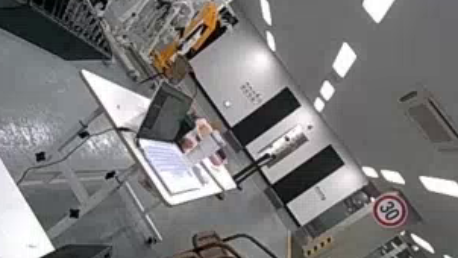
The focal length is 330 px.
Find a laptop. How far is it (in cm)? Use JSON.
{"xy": [166, 114], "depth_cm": 131.8}
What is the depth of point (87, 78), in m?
1.189
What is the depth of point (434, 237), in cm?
751.3
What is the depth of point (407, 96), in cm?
400.1
